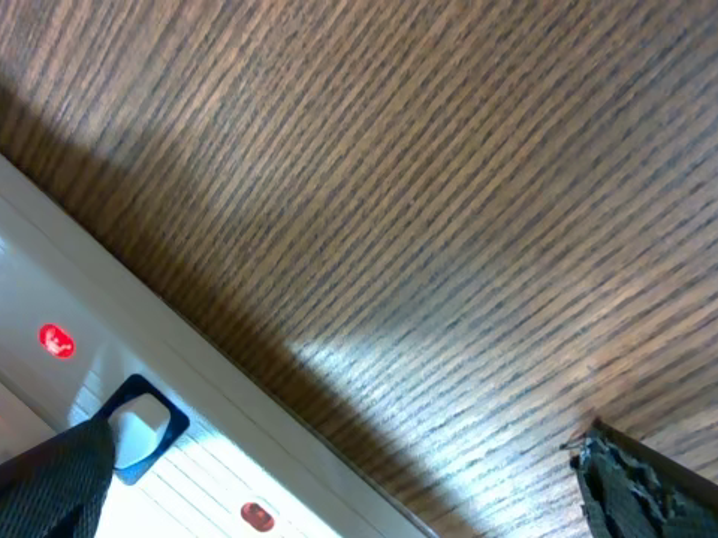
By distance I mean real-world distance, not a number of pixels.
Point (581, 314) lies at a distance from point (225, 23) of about 8 centimeters.
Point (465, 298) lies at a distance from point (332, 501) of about 5 centimeters.
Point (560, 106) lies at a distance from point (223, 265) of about 7 centimeters.
